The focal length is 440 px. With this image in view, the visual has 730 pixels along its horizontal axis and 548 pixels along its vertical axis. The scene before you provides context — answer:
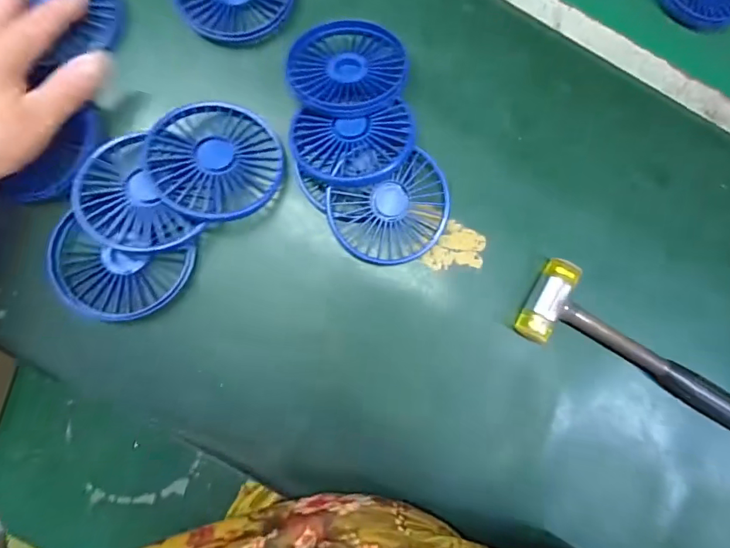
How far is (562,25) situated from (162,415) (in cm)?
42.4

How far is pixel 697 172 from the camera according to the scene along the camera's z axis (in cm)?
32.8

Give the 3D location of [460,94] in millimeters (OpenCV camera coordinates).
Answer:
(75, -141, 330)

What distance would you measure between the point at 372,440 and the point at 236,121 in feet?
0.819

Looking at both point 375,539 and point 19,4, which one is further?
point 19,4

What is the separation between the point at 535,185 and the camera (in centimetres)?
33.7

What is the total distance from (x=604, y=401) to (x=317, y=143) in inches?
11.25

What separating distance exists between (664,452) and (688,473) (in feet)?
0.081

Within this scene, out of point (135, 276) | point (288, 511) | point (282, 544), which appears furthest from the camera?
point (135, 276)

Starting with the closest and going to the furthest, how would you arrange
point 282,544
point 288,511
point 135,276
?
point 282,544 → point 288,511 → point 135,276

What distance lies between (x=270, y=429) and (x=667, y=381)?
281mm

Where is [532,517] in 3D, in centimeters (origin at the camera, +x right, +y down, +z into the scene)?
(12.0, 17.0, 32.0)

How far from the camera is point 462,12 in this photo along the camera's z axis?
0.331 metres

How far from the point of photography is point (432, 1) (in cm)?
33.3

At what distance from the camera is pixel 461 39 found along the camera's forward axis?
33.0cm

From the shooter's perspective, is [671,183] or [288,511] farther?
[671,183]

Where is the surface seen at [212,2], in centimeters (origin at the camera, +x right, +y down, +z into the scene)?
(-11.4, -20.6, 32.8)

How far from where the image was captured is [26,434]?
1.001 metres

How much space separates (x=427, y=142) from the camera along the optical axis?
339 mm

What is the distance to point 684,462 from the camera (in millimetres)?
325

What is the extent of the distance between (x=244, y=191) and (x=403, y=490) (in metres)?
0.238

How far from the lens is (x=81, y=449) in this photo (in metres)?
1.010

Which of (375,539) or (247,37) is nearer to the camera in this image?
(375,539)
